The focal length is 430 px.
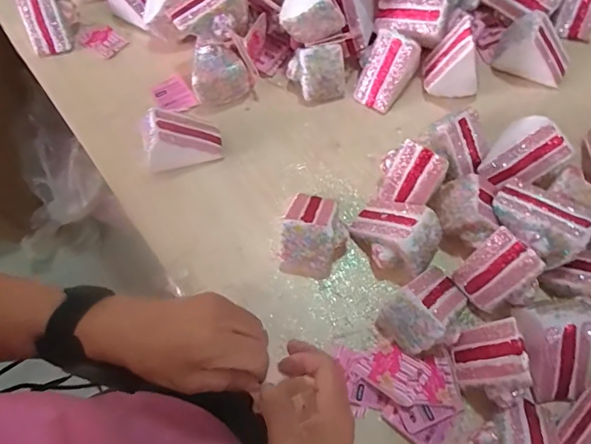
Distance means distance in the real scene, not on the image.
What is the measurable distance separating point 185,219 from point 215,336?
0.244 meters

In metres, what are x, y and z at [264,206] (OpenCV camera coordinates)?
(-0.037, -0.018, 0.518)

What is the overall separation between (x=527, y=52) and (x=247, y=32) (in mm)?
356

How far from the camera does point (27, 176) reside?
3.869 feet

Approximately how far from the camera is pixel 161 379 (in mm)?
312

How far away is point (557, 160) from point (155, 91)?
504 millimetres

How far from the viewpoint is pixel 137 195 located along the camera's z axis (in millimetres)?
543

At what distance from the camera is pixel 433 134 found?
479 mm

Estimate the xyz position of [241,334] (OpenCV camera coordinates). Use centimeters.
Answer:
(-3.9, 8.1, 31.5)

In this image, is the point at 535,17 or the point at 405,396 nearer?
the point at 405,396

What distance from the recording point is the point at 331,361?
338mm

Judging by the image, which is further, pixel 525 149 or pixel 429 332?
pixel 525 149

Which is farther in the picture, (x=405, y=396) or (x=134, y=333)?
(x=405, y=396)

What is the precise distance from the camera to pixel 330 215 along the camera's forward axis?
463mm

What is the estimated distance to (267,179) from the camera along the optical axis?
1.758 ft

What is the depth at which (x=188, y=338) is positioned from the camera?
1.003ft

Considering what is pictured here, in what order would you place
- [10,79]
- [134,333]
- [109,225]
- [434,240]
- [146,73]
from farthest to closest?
[109,225] → [10,79] → [146,73] → [434,240] → [134,333]

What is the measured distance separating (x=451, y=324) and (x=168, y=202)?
1.147 feet

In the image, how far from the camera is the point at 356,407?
0.426 meters

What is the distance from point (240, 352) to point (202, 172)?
0.956ft

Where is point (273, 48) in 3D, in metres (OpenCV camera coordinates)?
(-0.031, -0.243, 0.606)

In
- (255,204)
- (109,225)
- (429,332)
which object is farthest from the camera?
(109,225)

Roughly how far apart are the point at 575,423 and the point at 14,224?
55.26 inches
